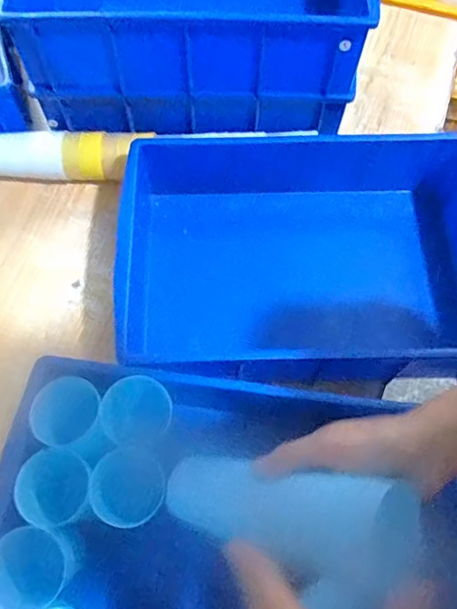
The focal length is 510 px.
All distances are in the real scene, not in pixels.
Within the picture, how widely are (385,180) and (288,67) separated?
0.181 meters

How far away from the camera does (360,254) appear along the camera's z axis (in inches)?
25.24

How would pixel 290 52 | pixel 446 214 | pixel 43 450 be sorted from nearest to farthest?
1. pixel 43 450
2. pixel 290 52
3. pixel 446 214

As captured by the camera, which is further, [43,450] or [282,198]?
[282,198]

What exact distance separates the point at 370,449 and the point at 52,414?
0.278 meters

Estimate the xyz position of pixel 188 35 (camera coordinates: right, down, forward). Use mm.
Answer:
(-44, -299, 559)

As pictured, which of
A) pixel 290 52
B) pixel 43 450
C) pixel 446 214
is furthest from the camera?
pixel 446 214

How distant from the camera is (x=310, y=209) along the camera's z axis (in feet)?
2.130

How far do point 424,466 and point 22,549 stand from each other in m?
0.318

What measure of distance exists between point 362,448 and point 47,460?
0.270 meters

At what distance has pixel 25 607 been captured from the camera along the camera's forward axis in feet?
1.292

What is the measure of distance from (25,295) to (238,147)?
319 mm

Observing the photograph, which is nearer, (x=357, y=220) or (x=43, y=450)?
(x=43, y=450)

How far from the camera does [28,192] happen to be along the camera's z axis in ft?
2.277

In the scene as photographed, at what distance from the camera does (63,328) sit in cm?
61.0

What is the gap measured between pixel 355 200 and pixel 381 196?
3.3 centimetres

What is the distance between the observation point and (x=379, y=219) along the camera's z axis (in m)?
0.651

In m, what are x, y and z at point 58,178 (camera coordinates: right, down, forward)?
(-0.228, -0.168, 0.674)

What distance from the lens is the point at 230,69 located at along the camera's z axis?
599 mm

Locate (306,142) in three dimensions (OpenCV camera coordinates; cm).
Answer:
(9.2, -19.3, 60.5)

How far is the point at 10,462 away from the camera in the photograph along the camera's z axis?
1.470ft

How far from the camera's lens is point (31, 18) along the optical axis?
54.7cm

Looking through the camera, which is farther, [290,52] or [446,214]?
[446,214]
